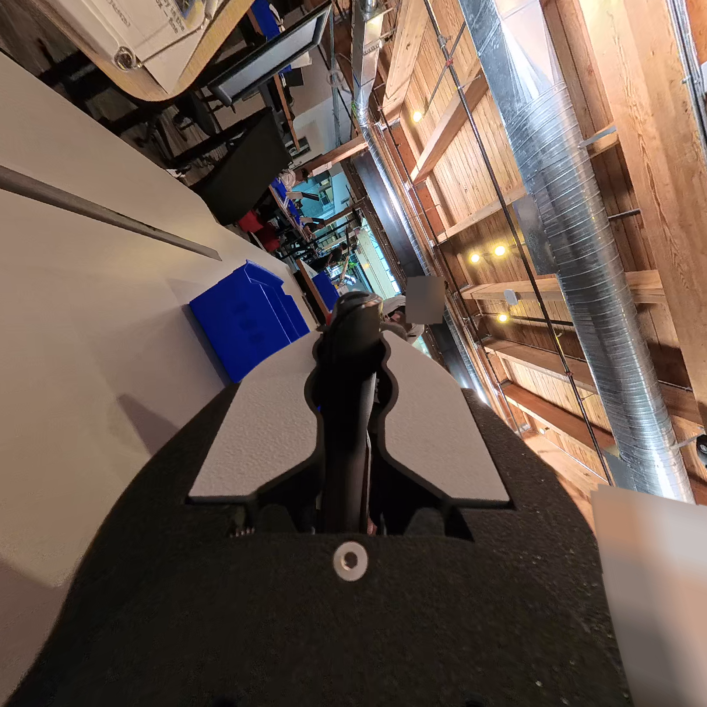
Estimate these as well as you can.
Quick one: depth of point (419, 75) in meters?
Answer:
4.49 m.
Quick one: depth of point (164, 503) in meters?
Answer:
0.06 m.
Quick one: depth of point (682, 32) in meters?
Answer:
1.55 m.
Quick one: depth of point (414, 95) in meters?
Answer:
4.88 m.
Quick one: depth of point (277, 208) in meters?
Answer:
4.25 m.
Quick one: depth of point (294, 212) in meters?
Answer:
4.97 m.
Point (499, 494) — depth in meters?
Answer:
0.06 m, roughly.
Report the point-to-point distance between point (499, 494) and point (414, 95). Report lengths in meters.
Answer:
Best guess: 6.51 m.
